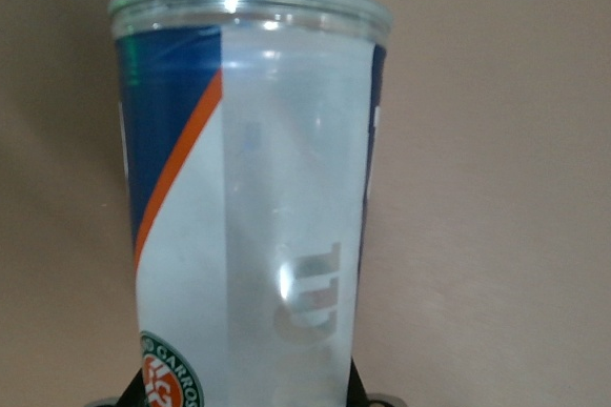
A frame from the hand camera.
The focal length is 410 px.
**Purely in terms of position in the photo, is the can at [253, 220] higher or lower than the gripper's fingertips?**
higher

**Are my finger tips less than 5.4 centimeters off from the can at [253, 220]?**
no

